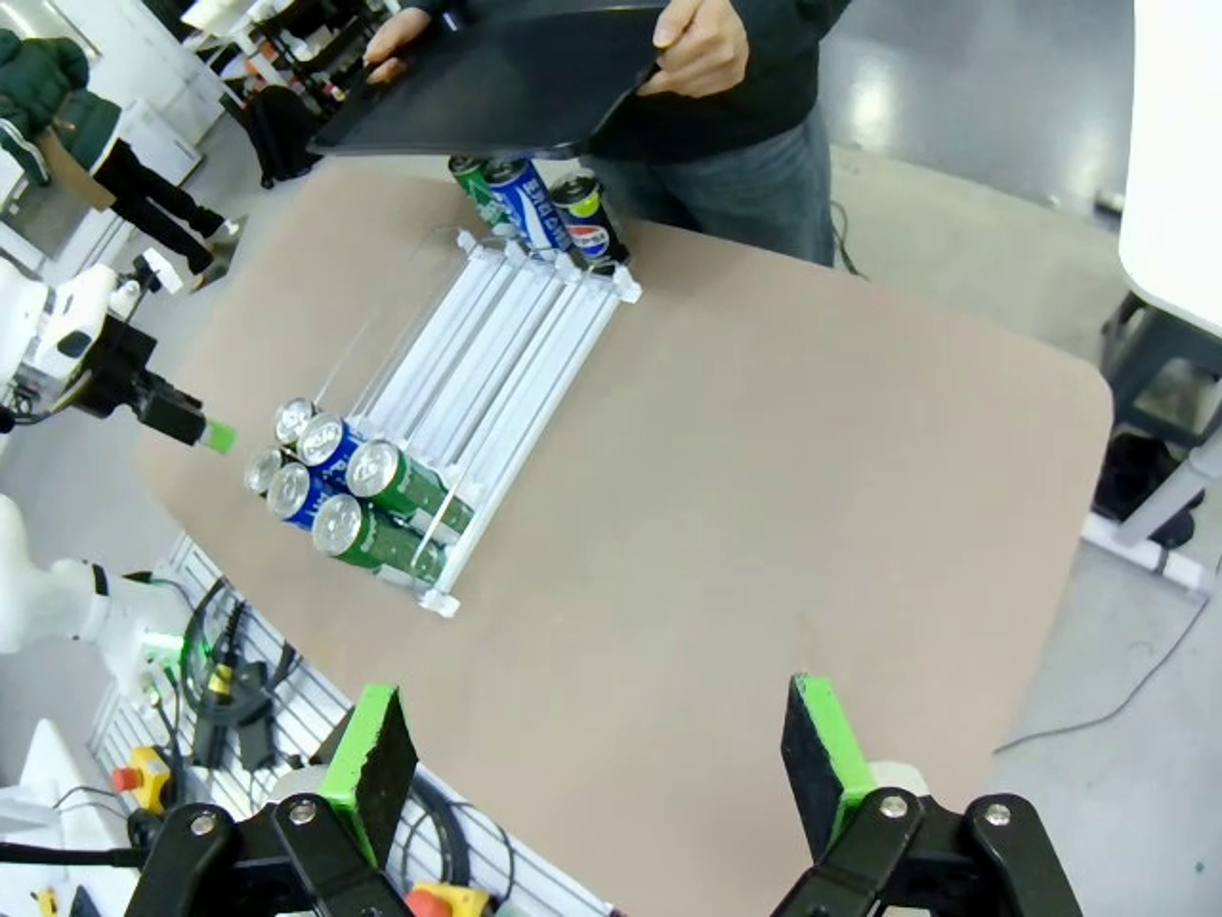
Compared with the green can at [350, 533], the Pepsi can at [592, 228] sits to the right in the photo.
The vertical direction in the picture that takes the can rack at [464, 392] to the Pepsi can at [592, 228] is up.
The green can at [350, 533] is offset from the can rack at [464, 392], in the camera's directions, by 5 cm to the left, 13 cm down and 19 cm back.
